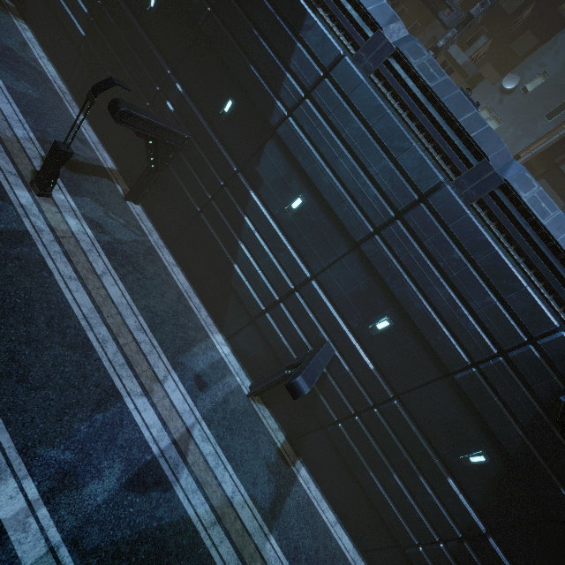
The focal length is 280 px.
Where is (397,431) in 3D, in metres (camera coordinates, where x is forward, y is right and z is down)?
(11.66, 4.75, 6.14)

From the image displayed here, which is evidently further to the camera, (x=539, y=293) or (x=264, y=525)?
(x=264, y=525)

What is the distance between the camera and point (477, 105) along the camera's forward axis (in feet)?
34.9

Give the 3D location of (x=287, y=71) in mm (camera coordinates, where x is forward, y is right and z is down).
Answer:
(11344, 195, -8455)

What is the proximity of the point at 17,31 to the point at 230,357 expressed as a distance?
22369 mm

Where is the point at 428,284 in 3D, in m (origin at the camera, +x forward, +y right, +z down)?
(10.35, 5.35, 0.08)

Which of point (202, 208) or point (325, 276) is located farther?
point (202, 208)

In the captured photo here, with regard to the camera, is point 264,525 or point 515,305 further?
point 264,525

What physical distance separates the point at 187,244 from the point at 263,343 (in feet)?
21.5

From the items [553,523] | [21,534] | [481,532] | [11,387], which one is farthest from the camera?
[481,532]

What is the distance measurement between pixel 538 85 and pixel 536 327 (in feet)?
58.0

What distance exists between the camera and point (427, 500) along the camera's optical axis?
1159cm

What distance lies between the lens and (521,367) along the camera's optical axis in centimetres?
959

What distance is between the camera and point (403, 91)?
10125 millimetres

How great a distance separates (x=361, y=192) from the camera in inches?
426

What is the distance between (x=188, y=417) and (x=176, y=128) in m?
12.4

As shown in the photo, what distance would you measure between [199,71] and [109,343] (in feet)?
41.3

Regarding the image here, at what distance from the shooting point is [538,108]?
1767cm

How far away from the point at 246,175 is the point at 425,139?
7.31 meters

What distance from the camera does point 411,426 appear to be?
37.4 ft

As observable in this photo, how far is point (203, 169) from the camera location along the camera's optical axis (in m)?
13.6

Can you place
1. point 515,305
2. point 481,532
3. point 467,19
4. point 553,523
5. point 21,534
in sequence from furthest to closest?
point 467,19 > point 481,532 > point 553,523 > point 515,305 > point 21,534

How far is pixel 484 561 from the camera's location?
1104 cm
